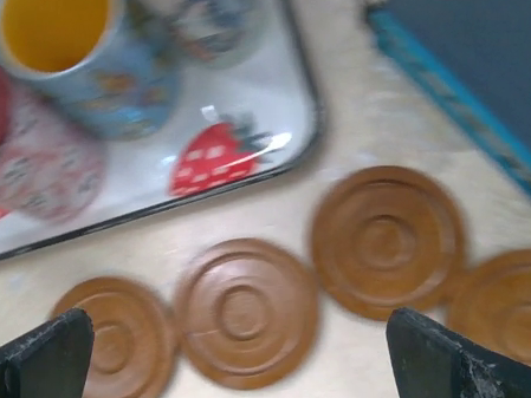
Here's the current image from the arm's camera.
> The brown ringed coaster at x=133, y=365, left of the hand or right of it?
left
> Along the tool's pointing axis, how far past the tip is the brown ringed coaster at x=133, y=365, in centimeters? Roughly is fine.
10 cm
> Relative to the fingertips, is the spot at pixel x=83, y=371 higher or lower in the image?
lower
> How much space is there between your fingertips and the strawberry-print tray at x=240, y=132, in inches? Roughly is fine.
11 in
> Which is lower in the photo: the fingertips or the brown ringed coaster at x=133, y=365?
the brown ringed coaster at x=133, y=365
